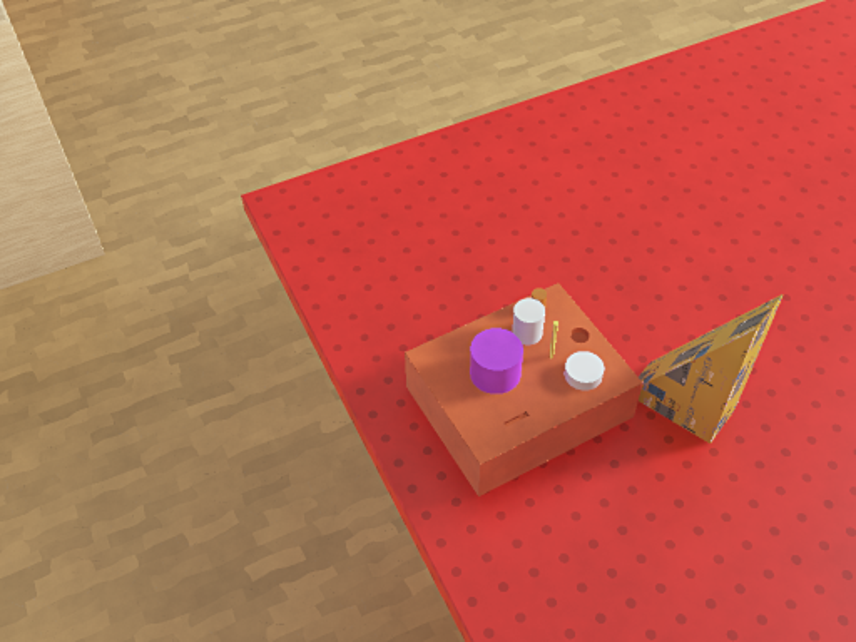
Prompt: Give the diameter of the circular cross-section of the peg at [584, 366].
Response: Approximately 0.04 m

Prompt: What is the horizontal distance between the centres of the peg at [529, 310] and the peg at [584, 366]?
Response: Approximately 0.07 m

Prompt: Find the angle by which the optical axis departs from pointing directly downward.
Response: Approximately 38°

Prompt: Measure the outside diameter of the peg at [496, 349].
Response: Approximately 0.05 m

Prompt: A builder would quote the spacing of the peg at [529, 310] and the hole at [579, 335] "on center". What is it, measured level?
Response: Approximately 0.05 m

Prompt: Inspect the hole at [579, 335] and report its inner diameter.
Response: Approximately 0.02 m

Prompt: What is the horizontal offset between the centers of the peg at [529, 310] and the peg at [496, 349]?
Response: Approximately 0.06 m

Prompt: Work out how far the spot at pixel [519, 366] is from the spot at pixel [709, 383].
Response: Approximately 0.17 m

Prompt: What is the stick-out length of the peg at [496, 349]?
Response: Approximately 0.04 m

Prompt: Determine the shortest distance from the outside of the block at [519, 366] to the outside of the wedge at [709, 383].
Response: Approximately 0.01 m

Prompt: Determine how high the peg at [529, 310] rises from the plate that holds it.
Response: Approximately 0.04 m

